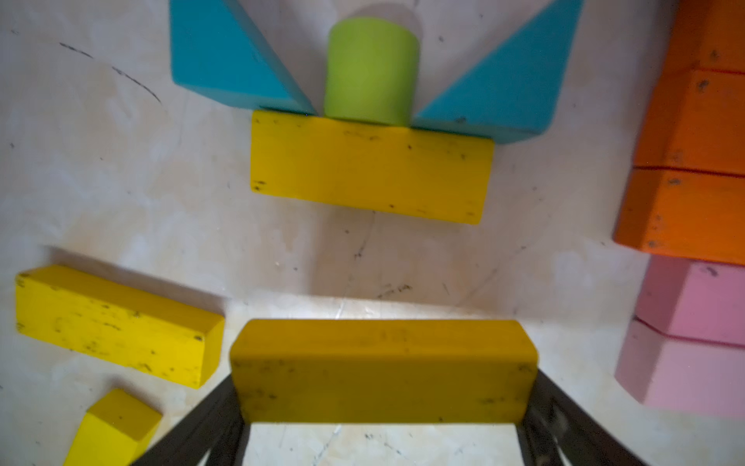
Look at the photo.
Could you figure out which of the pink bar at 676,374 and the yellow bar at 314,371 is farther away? The pink bar.
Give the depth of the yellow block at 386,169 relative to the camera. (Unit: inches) About 3.9 in.
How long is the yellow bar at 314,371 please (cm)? About 9.0 cm.
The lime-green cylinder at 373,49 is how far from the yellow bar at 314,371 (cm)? About 9.9 cm.
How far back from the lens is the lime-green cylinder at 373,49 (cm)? About 9.0 cm.
